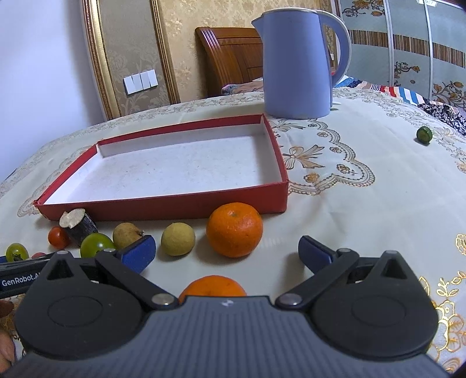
Ignore everything else; how wide is the mandarin at (235, 227)? -> approx. 0.042 m
From the camera, how far is the green tomato at (96, 242)? -> approx. 0.154 m
What is the true 3D distance from the red-rimmed white tray at (180, 171) to the blue kettle at (300, 83)? -> approx. 0.282 m
